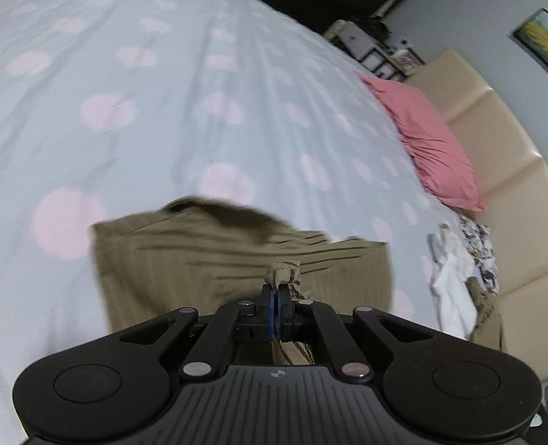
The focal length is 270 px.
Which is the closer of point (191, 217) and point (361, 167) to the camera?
point (191, 217)

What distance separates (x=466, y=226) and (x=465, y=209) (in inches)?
6.57

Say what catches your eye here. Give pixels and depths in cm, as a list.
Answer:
- pale blue pink-dotted bed (167, 94): 33.2 cm

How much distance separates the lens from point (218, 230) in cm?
22.7

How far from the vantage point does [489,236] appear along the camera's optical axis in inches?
36.81

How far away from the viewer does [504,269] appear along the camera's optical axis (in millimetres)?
853

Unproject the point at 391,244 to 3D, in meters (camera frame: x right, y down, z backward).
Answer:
(0.234, 0.043, -0.499)

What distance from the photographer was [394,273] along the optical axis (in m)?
0.46

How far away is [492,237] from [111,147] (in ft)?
4.48

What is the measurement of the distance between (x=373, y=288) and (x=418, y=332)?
265mm

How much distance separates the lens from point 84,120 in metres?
0.24

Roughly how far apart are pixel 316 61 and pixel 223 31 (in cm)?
40.1

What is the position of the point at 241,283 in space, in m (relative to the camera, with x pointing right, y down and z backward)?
(-0.028, 0.052, -0.226)

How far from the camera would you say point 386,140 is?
80.7 centimetres

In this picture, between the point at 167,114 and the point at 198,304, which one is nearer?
the point at 198,304

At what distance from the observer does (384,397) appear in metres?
0.05

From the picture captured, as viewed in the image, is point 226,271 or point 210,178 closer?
point 226,271

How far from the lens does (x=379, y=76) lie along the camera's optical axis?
1.46 metres
